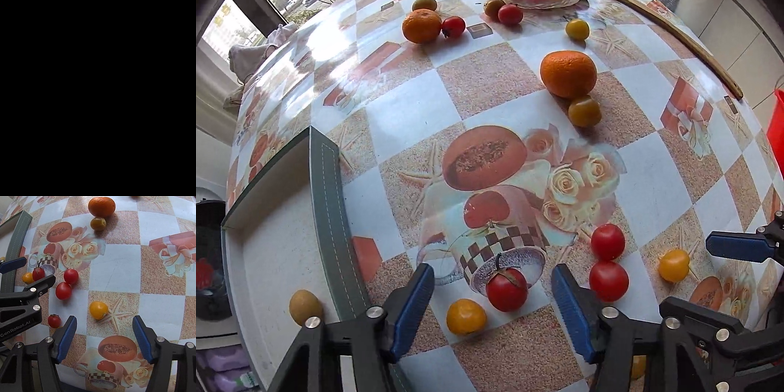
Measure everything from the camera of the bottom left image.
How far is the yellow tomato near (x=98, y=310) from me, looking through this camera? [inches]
4.9 inches
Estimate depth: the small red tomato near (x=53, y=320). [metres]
0.135 metres
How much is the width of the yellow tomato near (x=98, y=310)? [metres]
0.022 metres
